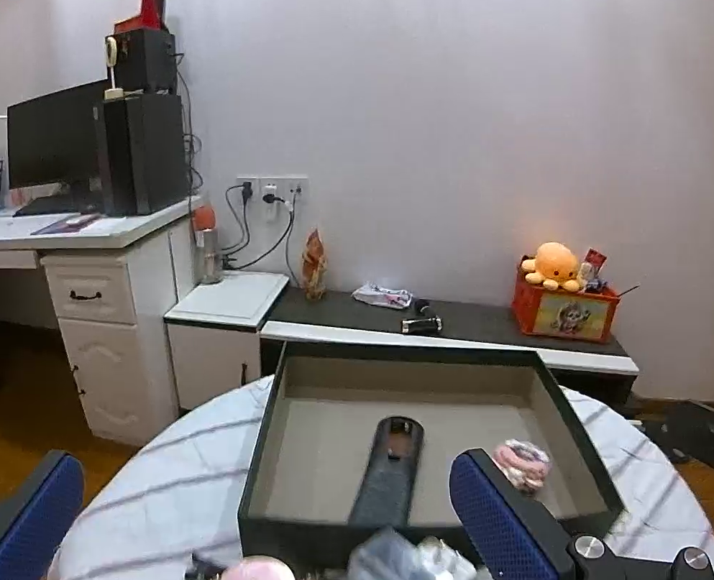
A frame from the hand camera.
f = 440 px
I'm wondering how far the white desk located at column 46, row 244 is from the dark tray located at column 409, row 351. 107.9 cm or so.
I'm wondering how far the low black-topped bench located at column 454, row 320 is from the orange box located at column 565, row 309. 37.0 cm or so.
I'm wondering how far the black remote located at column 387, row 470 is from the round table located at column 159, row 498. 18.8 cm or so.
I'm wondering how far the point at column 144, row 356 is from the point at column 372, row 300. 74.8 cm or so.
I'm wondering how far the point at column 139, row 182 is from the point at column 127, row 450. 87.2 cm or so.
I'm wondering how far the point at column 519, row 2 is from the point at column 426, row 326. 111.8 cm or so.
